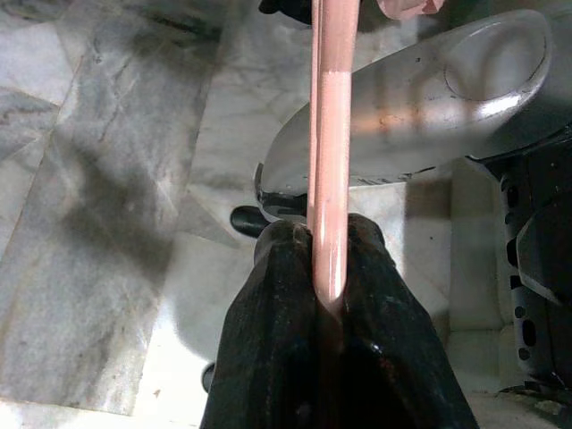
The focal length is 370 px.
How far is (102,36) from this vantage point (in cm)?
81.9

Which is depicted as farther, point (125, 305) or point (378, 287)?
point (125, 305)

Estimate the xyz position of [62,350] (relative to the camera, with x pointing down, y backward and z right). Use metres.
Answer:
(0.237, -0.626, -0.393)

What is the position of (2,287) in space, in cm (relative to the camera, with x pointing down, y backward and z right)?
(13.0, -63.9, -50.7)

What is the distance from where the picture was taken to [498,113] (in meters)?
0.212

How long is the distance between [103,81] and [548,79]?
0.829 m

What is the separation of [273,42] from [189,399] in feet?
2.671

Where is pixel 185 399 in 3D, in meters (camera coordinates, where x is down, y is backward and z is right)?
(0.327, -0.637, -0.183)

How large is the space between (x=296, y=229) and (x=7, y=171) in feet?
2.708

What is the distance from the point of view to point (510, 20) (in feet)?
0.680

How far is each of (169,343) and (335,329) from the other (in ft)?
2.197

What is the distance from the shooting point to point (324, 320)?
0.218ft

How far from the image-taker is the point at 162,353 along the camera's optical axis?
652 millimetres

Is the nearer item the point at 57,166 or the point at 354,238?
the point at 354,238

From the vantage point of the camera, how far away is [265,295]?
0.217ft

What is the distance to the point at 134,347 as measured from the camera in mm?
646

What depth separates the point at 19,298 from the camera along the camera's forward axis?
0.638 meters

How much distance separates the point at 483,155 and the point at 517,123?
0.032 m

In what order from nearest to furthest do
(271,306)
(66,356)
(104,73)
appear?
1. (271,306)
2. (66,356)
3. (104,73)

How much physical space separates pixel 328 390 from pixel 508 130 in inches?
8.51

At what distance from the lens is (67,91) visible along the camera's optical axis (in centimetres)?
76.4

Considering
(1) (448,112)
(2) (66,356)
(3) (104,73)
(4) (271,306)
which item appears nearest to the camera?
(4) (271,306)
